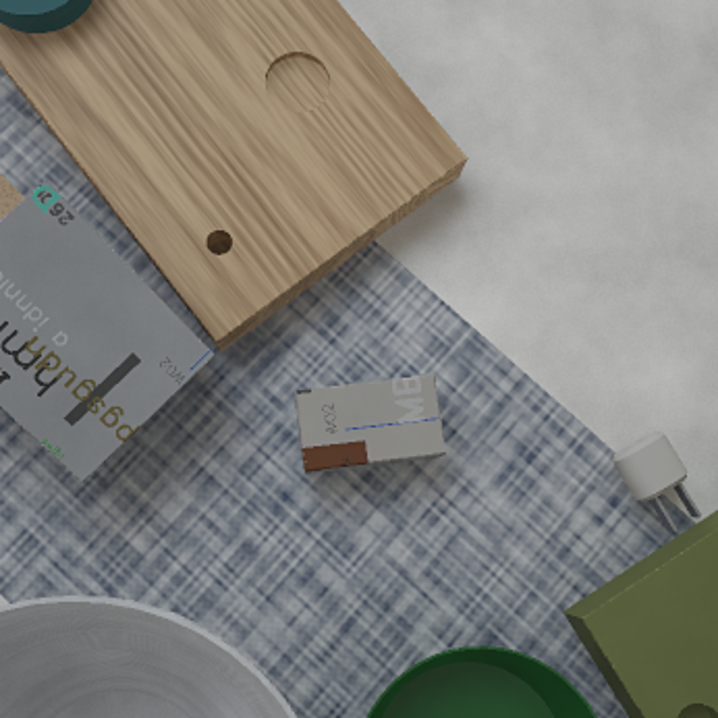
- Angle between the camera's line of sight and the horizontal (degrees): 77 deg
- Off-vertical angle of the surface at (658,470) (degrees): 89 deg
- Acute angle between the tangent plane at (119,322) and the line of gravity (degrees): 72 deg
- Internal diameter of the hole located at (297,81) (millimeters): 29 mm
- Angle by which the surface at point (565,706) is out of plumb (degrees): 21 deg
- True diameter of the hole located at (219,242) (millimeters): 11 mm
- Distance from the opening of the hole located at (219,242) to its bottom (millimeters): 14 mm
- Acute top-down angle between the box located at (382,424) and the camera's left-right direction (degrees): 8 deg
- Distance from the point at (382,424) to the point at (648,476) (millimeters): 117 mm
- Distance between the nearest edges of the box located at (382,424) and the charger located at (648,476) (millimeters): 77 mm
